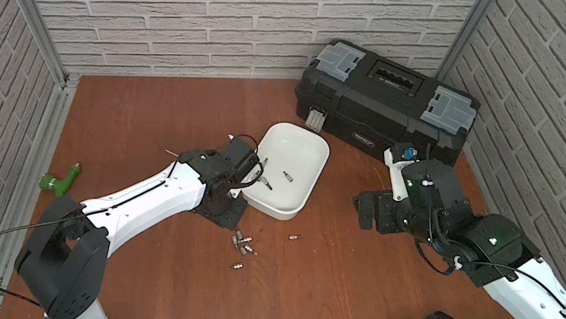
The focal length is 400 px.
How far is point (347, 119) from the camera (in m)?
0.989
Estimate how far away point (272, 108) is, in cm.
115.6
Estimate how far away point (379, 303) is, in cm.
82.5
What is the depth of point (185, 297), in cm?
82.9
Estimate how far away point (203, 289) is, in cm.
83.8
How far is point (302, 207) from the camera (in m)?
0.893
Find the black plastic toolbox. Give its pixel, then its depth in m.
(433, 121), 0.901 m
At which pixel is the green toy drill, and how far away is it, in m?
(63, 188), 0.972 m
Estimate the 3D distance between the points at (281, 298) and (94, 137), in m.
0.632
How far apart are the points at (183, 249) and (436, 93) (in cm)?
70.3
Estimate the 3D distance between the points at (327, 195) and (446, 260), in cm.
46.1
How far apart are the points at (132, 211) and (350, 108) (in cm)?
62.6
